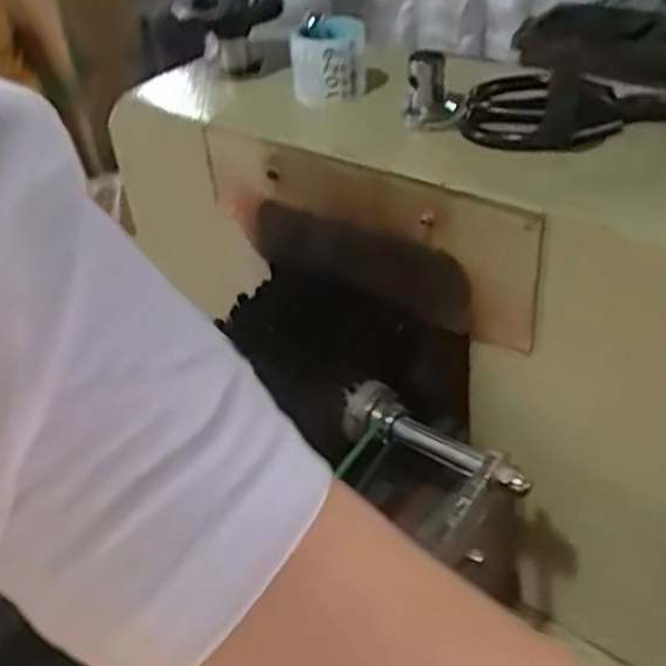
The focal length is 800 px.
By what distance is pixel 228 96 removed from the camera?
0.767 metres

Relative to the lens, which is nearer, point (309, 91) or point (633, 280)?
point (633, 280)

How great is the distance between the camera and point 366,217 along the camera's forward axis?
58.5cm

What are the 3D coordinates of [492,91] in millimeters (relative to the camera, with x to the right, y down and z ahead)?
(121, -184, 612)

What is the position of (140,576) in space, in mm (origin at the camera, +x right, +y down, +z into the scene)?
(-42, 53, 172)

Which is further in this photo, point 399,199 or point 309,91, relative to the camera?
point 309,91

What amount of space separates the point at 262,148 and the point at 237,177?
0.203 ft

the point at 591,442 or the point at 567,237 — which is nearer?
the point at 567,237

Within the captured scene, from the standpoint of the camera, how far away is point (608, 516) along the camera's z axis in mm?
692

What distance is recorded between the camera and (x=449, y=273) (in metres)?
0.570

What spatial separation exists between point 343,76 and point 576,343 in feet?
0.949

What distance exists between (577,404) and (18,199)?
1.833 feet

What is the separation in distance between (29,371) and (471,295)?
17.44 inches

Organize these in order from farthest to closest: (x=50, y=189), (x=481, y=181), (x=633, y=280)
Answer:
(x=481, y=181), (x=633, y=280), (x=50, y=189)

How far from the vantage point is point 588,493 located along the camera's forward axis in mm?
694

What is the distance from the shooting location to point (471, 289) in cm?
57.0

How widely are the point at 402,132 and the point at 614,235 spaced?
0.222 m

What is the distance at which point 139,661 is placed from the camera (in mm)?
180

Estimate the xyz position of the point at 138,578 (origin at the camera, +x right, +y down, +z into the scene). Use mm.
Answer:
(-43, 54, 172)

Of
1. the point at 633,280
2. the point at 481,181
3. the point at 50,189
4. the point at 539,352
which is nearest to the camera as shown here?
the point at 50,189

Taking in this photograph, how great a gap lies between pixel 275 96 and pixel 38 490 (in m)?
0.597

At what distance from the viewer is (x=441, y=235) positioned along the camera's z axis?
55.0cm

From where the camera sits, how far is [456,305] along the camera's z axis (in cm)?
58.7
